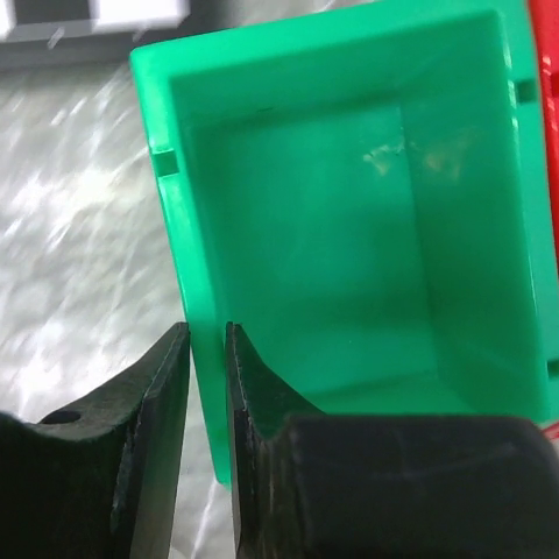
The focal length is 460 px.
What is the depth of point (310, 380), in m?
0.215
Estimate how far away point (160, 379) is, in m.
0.096
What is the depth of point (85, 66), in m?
0.208
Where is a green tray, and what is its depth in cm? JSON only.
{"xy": [349, 156], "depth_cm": 21.0}
